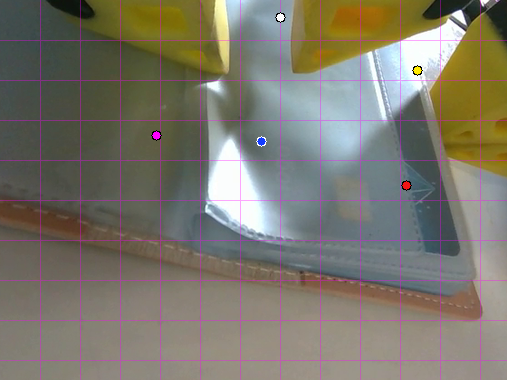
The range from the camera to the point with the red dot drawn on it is 95 millimeters.
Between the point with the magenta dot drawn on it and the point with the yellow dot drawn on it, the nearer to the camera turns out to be the point with the magenta dot drawn on it.
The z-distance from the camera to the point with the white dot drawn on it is 105 millimeters.
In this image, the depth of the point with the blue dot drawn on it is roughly 79 millimeters.
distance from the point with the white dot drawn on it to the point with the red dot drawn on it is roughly 61 millimeters
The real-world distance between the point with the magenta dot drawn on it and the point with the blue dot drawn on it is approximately 22 millimeters.
